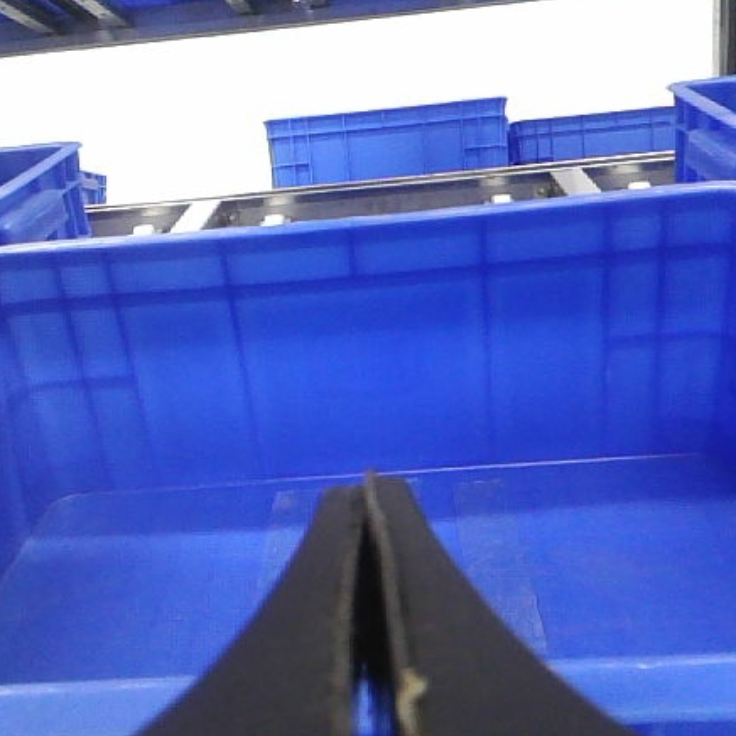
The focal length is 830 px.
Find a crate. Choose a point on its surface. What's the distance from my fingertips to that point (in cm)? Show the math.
Where the fingertips would meet: at (371, 546), depth ~ 11.7 cm
Crate: at (453, 135), depth ~ 147.3 cm
Ahead = object depth - fingertip depth = 147.3 - 11.7 = 135.6 cm
Right of the fingertips ~ 18.0 cm
Down from the fingertips ~ -35.5 cm
Distance = sqrt(ahead**2 + right**2 + down**2) = sqrt(135.6**2 + 18.0**2 + (-35.5)**2) = 141.3 cm
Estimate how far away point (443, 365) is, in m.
0.468
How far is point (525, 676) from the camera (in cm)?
6.9
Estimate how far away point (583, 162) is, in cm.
112.8
